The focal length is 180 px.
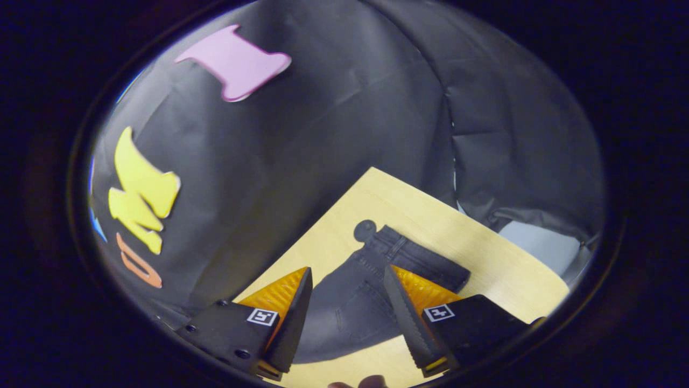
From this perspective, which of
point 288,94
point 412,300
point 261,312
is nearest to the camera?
point 261,312

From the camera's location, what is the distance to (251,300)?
0.249ft

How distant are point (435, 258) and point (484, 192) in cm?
77.2

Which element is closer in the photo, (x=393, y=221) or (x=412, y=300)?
(x=412, y=300)

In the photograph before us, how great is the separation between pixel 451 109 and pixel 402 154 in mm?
317

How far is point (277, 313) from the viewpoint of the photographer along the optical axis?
6.4 centimetres

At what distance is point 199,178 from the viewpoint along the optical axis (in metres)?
0.26

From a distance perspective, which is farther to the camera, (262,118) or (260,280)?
(260,280)

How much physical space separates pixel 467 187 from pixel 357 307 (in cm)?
83.5

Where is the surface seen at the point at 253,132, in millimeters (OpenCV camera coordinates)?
(-187, -151, 288)

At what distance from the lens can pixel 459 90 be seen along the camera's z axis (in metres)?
0.39

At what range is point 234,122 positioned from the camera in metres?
0.25

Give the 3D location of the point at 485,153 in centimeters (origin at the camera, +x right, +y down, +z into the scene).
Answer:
(60.8, -22.3, 53.7)

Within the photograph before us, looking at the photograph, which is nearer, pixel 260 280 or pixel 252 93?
pixel 252 93

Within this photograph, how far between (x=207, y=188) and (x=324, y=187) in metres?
0.30

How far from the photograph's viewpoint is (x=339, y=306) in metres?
0.26

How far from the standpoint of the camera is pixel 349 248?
0.36 metres

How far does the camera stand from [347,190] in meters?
0.49

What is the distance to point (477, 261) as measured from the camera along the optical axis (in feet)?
0.62

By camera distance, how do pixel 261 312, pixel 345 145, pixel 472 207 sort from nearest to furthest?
1. pixel 261 312
2. pixel 345 145
3. pixel 472 207

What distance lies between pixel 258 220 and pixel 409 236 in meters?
0.35

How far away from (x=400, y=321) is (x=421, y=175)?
1.912ft

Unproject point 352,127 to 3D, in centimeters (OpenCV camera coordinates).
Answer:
(1.7, -21.4, 42.1)
